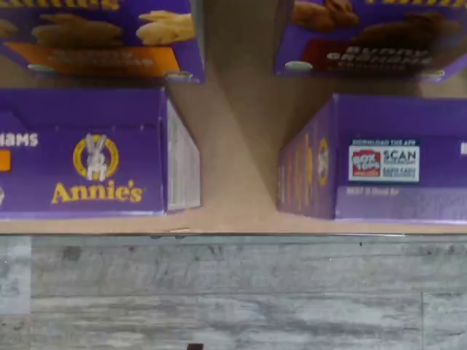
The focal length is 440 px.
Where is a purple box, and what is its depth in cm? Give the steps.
Position in the image: (86, 153)
Edges: (99, 90), (99, 216)
Apparent size = 216 − 90 = 126 px
Physical size ≈ 4.5 cm
Distance = focal length × physical size / apparent size = 440 × 4.5 / 126 = 15.7 cm
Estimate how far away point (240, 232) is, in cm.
35.9
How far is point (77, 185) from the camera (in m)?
0.154
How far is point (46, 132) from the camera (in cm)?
15.5
